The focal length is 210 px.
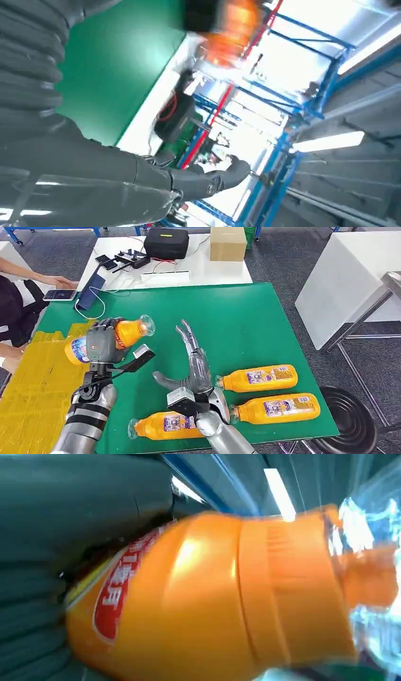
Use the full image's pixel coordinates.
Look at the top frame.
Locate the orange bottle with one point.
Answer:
[231,28]

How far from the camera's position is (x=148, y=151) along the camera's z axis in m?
1.22
